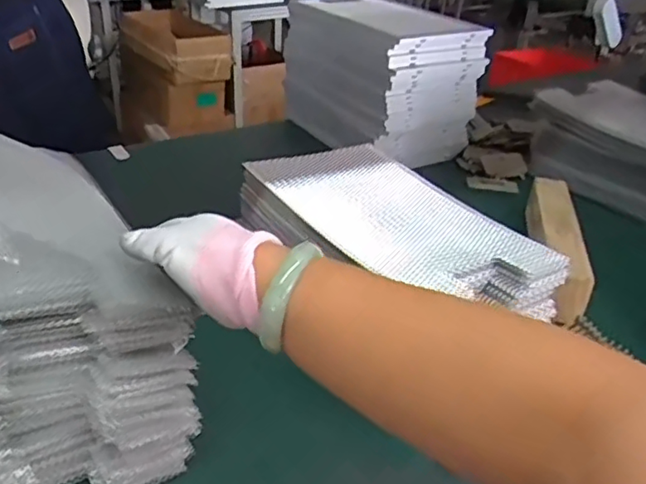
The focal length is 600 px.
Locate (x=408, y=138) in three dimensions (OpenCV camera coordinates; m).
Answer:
(0.144, -0.174, 1.008)

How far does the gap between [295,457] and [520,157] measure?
75.0cm

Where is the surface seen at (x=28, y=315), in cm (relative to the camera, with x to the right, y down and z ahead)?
(-20.1, 5.0, 39.9)

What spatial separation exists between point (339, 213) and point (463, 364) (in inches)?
14.74

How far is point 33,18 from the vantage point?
1.095 meters

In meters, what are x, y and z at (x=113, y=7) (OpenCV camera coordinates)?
(-0.930, -1.038, 2.585)

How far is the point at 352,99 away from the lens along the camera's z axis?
1.038m

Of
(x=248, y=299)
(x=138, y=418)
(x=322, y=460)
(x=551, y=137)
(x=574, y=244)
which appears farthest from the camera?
(x=551, y=137)

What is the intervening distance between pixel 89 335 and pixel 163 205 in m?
0.671

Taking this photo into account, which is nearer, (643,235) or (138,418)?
(138,418)

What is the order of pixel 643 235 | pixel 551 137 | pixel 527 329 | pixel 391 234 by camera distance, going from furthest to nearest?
pixel 551 137 → pixel 643 235 → pixel 391 234 → pixel 527 329

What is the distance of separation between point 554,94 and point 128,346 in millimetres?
905

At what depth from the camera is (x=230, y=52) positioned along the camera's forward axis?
2420 mm

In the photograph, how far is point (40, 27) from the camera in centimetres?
110.9

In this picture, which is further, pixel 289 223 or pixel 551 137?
pixel 551 137

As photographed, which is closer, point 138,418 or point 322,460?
point 138,418

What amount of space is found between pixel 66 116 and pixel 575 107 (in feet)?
3.156

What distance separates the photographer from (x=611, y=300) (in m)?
0.730

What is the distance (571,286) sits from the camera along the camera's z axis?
71.7 centimetres

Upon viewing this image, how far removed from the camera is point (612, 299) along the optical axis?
73.1 cm

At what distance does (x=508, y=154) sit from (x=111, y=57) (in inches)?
81.91

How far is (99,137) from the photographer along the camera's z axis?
1243mm

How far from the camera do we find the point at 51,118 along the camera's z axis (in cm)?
114.9
